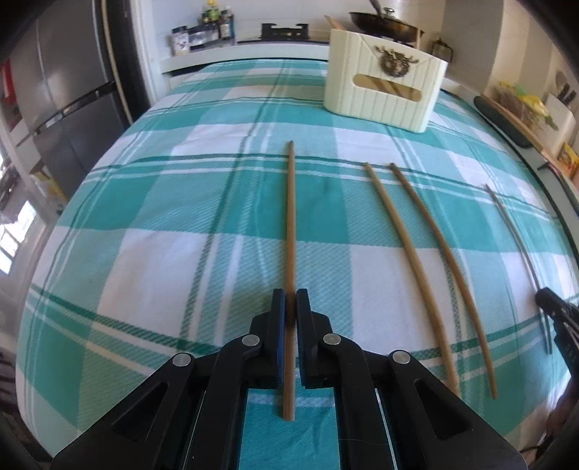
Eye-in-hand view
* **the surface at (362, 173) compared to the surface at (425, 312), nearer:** surface at (425, 312)
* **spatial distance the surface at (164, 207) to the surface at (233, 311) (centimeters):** 11
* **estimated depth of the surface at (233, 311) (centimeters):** 12
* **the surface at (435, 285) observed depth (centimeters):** 13
